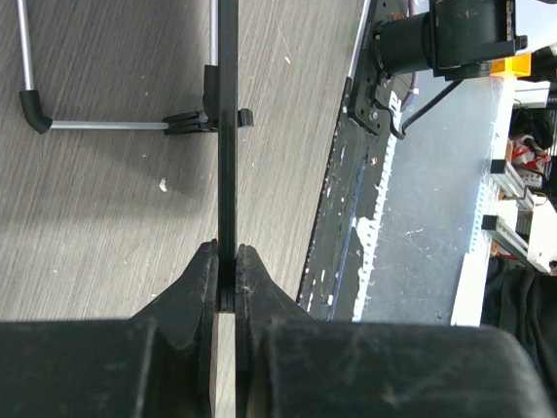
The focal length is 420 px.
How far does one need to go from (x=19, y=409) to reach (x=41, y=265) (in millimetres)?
253

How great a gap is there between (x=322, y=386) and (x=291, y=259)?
402 mm

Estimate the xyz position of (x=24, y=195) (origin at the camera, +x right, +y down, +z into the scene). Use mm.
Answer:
(-151, -8, 235)

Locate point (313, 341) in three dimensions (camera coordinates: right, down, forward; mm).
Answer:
(3, 10, 34)

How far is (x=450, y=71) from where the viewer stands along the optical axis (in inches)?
17.85

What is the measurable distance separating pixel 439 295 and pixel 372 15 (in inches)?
17.82

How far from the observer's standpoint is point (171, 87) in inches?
12.14

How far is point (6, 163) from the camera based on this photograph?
227 mm

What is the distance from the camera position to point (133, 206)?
11.46 inches

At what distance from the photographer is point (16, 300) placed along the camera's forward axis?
0.236 metres

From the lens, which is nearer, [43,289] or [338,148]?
[43,289]

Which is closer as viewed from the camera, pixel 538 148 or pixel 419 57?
pixel 419 57

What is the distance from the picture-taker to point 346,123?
48.7 cm

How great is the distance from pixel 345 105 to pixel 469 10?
14.5 cm

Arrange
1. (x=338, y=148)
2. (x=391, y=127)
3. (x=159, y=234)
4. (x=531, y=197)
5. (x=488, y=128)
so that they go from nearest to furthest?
(x=159, y=234), (x=338, y=148), (x=391, y=127), (x=488, y=128), (x=531, y=197)

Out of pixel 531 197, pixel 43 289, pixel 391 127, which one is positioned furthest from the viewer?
pixel 531 197

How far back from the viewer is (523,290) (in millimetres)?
1184

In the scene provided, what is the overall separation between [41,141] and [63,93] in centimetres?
3.4

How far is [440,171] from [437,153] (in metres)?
0.030

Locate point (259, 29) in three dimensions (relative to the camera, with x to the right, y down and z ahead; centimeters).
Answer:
(-1.8, -16.0, 37.4)

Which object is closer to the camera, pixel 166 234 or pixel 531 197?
pixel 166 234

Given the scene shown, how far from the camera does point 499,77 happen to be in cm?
88.7

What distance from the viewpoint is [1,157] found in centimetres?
22.4
